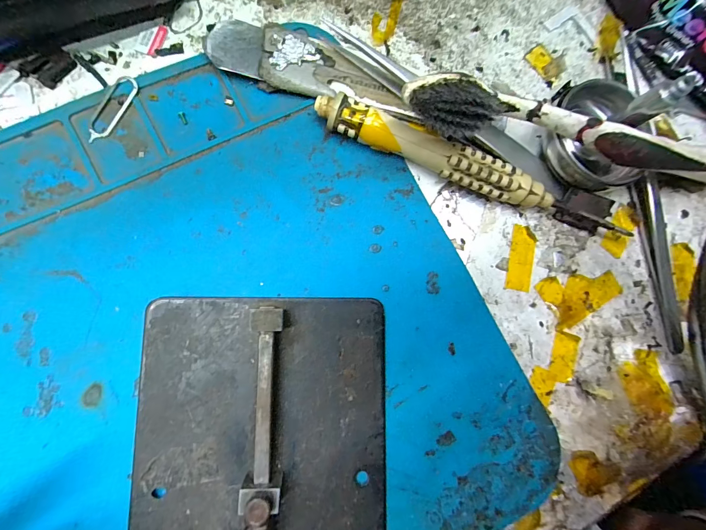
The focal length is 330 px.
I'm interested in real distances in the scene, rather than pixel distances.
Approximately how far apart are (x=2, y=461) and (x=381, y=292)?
0.426 ft

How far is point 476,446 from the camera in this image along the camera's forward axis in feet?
0.38

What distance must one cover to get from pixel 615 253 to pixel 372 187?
0.338 feet

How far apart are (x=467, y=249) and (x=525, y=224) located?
0.03 m

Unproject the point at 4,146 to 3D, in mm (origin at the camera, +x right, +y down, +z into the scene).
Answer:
(-117, -39, 110)

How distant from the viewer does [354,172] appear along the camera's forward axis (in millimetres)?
124

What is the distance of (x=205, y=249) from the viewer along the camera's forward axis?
11.5cm

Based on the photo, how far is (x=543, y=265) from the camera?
130 mm

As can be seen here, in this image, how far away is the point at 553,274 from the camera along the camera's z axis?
130 mm

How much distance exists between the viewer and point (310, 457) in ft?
0.36

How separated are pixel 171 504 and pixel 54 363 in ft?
0.19

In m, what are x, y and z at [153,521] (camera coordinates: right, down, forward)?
(-0.061, 0.078, 0.100)

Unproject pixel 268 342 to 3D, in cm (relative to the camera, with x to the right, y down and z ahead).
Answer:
(-2.7, 2.5, 10.4)

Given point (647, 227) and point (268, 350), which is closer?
point (268, 350)

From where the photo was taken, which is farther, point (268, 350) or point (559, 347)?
point (559, 347)

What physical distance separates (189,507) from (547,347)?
0.13 meters

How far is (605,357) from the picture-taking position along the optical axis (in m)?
0.13

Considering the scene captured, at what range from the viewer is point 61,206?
0.361 feet

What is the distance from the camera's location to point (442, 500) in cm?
11.3

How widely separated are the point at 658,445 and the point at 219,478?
15.6 centimetres
